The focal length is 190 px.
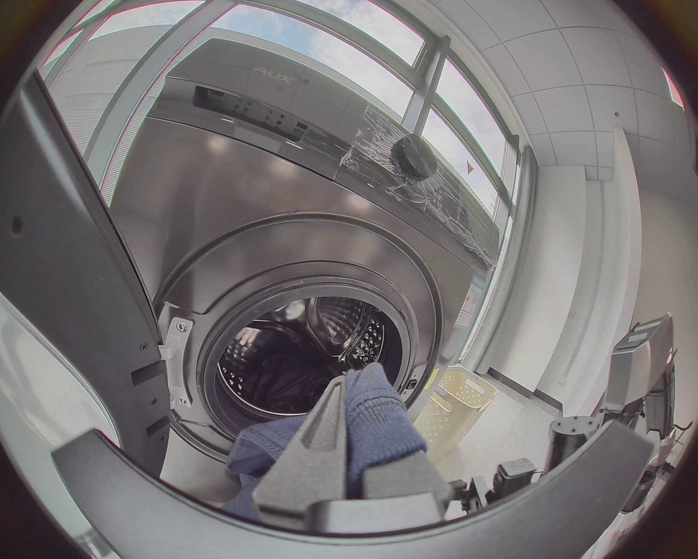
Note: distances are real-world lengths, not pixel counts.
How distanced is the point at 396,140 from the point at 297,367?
1.498 feet

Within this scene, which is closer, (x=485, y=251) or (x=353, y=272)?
(x=353, y=272)

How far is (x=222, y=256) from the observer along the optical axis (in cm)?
15.7

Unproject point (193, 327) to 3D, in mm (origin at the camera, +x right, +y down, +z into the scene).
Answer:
(-163, 51, 160)

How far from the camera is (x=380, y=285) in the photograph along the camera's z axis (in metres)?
0.24

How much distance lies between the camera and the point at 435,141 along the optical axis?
111.7cm

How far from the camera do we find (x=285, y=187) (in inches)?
6.33

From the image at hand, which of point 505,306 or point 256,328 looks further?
point 505,306

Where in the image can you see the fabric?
(378, 421)

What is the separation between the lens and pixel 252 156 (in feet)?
0.46

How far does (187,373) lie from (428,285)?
34.2cm

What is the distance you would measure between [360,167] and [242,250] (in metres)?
0.14

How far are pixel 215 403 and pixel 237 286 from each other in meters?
0.17

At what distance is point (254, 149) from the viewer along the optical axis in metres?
0.14

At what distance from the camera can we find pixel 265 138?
139mm

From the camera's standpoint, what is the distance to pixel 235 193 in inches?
5.70

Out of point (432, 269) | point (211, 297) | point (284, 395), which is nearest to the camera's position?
point (211, 297)

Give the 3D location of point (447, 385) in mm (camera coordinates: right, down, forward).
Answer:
(508, 550, 819)
